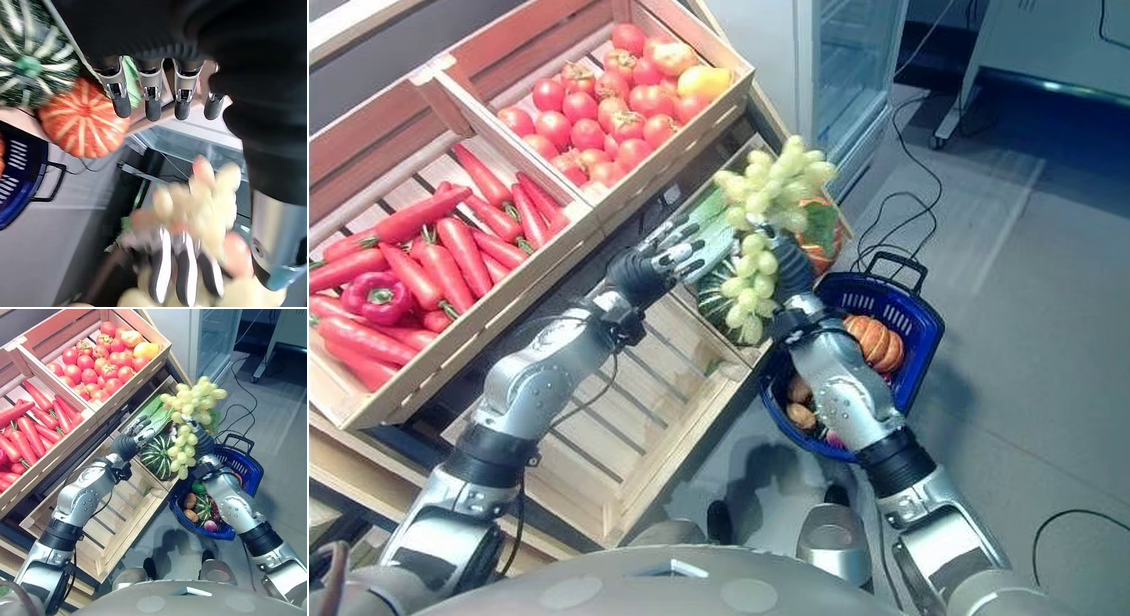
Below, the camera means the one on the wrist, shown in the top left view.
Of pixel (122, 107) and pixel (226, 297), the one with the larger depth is pixel (122, 107).
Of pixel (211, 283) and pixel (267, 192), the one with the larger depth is pixel (211, 283).
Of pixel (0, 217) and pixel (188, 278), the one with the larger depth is pixel (0, 217).
